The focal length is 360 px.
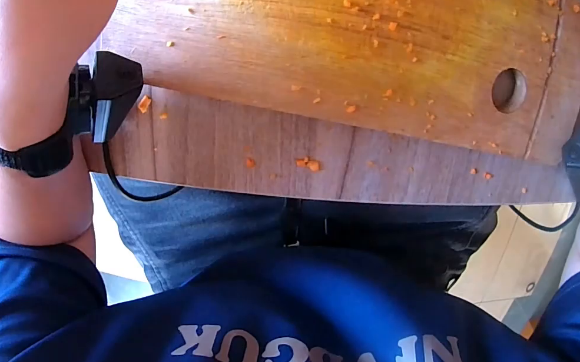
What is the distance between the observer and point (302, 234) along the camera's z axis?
415 mm

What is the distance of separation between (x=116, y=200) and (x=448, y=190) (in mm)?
388

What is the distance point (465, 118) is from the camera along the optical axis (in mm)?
212

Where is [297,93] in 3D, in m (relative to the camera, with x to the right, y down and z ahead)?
(0.005, -0.052, 0.212)

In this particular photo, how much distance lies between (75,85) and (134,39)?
0.162ft

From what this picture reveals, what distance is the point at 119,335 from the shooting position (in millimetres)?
227

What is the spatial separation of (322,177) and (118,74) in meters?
0.153

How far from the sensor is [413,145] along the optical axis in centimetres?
24.3

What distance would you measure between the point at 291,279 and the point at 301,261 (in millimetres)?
35

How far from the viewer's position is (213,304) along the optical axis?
29.2 centimetres

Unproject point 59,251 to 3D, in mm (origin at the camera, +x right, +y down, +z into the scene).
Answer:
(-193, 70, 264)

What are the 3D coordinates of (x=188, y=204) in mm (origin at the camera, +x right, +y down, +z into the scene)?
(-124, 31, 434)

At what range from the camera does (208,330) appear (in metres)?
0.255

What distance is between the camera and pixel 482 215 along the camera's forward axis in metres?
0.391

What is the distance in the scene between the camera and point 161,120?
24.4 cm

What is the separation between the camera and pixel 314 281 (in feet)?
1.111
